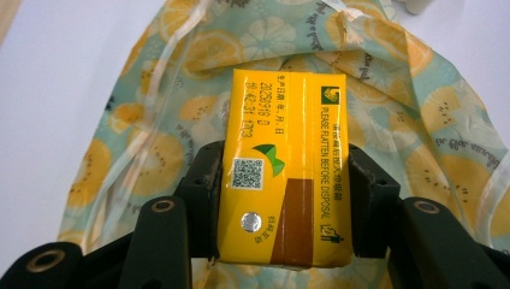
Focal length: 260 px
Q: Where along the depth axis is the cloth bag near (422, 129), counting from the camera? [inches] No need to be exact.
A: 6 in from the camera.
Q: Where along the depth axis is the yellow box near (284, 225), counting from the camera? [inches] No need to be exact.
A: 3 in from the camera.
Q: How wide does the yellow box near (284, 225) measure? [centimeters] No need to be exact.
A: About 4 cm.
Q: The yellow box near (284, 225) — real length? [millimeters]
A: Approximately 66 mm.
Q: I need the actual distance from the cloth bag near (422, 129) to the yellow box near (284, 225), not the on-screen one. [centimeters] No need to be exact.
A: Somewhere around 12 cm.
